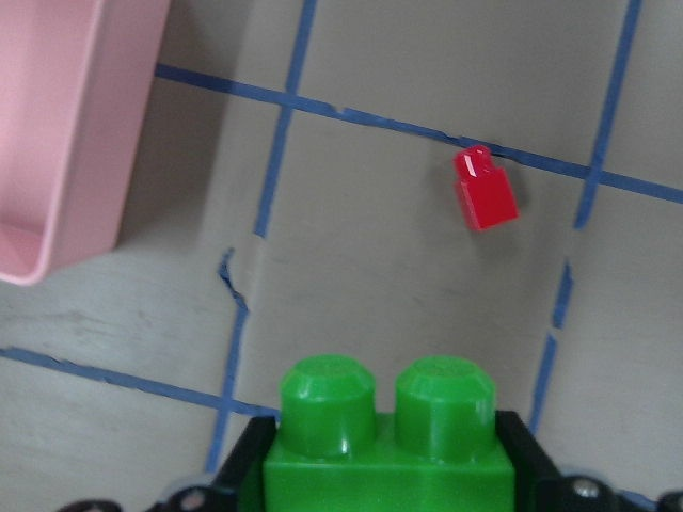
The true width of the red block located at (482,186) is 1.4 inches.
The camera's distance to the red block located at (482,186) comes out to 14.0 inches.
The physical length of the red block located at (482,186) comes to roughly 2.3 inches.
